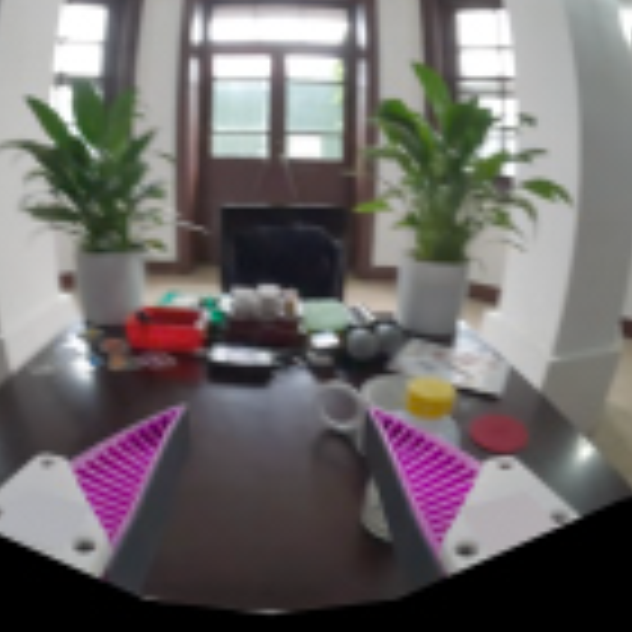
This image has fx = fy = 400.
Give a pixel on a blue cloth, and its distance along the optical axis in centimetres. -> not in the image
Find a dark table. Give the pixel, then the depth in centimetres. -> (255, 512), 37 cm
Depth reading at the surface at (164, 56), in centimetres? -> 280 cm
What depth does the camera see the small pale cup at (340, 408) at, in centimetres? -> 54 cm
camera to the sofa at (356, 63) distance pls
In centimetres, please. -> not in frame
